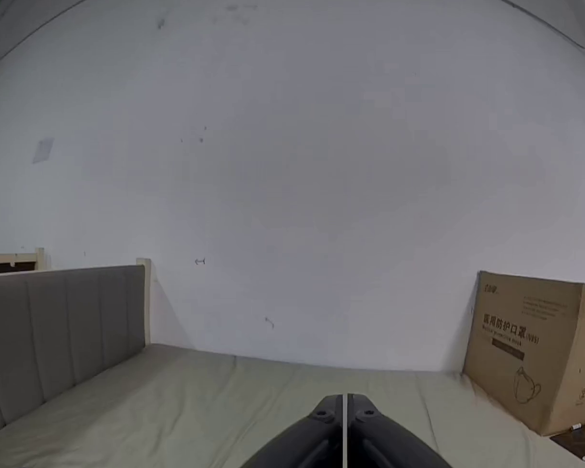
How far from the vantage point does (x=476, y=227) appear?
3.500 ft

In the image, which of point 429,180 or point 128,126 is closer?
point 429,180

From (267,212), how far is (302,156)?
11.15 inches

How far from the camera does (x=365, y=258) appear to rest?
110.2 centimetres

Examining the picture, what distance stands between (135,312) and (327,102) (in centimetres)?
124.0

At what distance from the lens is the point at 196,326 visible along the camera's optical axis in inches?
44.92

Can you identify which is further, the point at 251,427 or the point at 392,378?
the point at 392,378

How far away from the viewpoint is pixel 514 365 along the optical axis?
2.163 ft

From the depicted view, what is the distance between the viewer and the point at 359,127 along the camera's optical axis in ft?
3.819

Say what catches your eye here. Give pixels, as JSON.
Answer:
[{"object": "grey padded headboard", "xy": [12, 343]}]

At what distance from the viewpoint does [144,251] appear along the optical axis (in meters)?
1.201

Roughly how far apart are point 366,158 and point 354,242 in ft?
1.230

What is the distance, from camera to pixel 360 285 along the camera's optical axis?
3.584 ft

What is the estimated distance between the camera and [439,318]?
1.042 metres

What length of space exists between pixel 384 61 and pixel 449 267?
3.549 feet

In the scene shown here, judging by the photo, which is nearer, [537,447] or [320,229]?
[537,447]

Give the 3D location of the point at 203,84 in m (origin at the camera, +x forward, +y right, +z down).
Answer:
(1.265, -0.479, -0.778)

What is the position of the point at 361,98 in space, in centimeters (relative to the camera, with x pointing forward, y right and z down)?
(117.9, 29.6, -65.1)
